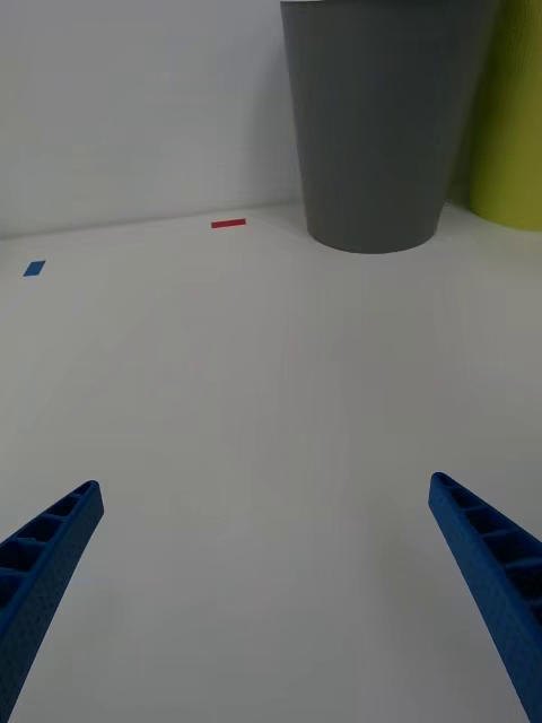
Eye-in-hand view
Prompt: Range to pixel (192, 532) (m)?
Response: 0.251 metres

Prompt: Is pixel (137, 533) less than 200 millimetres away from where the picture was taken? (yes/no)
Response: No

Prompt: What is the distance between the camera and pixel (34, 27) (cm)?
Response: 46.2 centimetres

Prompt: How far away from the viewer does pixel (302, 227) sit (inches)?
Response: 21.9 inches

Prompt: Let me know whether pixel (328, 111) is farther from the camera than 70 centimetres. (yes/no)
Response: No

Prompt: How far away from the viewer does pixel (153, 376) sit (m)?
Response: 0.355 metres

